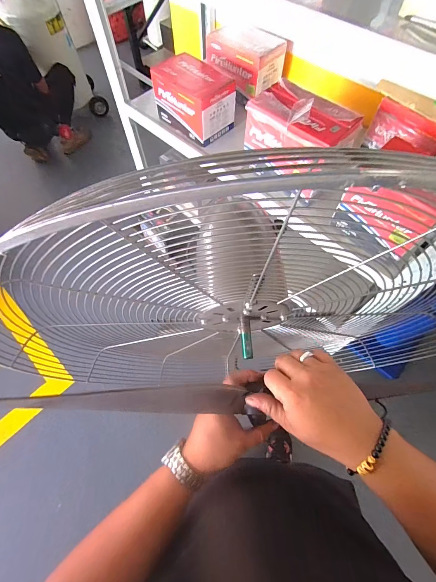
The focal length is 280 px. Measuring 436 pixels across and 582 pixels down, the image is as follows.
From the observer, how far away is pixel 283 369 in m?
0.339

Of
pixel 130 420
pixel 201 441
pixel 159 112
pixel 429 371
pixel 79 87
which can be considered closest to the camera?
pixel 201 441

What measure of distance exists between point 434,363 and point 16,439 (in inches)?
86.76

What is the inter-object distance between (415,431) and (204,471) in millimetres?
1750

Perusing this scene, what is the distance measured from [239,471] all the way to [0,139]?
279.3 cm

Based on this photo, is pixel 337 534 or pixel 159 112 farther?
pixel 159 112

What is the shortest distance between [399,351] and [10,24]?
2592mm

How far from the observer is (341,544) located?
0.380m

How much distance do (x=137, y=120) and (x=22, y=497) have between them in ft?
5.781

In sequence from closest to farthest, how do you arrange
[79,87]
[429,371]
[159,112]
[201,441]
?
1. [201,441]
2. [159,112]
3. [429,371]
4. [79,87]

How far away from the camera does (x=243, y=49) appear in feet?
3.568

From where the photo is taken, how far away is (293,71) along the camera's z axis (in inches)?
50.17

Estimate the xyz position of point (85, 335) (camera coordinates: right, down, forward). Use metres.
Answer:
(-0.249, 0.083, 0.531)

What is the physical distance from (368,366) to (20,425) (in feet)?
5.104

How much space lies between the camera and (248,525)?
15.98 inches

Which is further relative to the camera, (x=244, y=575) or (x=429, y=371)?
(x=429, y=371)

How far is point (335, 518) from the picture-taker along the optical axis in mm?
396

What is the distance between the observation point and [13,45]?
1.535 m

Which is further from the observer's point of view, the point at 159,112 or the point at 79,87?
the point at 79,87

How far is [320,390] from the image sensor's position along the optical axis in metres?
0.306

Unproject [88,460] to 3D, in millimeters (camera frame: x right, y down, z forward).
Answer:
(-595, 776, 1296)

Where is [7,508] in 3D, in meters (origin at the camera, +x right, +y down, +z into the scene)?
(-0.907, 0.935, 1.214)

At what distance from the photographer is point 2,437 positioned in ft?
4.458
